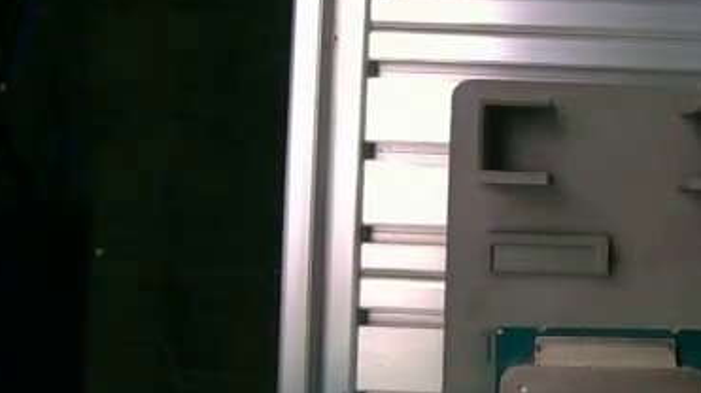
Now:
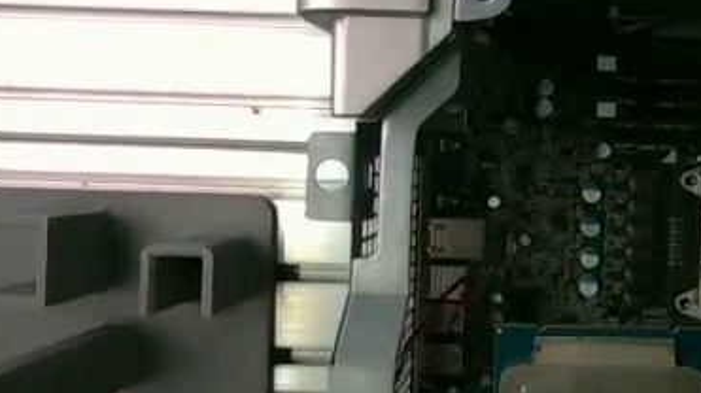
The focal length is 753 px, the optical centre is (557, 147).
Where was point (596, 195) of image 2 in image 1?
out of view
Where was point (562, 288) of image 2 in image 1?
out of view
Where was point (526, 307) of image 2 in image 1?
out of view
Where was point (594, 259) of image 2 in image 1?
out of view
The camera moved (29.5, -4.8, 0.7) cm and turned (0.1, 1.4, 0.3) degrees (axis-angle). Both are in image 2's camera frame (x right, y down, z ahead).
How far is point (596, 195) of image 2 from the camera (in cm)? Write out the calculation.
In image 1: out of view, so can't triangulate
Depth by eye ~ 33.5 cm
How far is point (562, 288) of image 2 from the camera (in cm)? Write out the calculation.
In image 1: out of view, so can't triangulate
Depth by eye ~ 33.9 cm
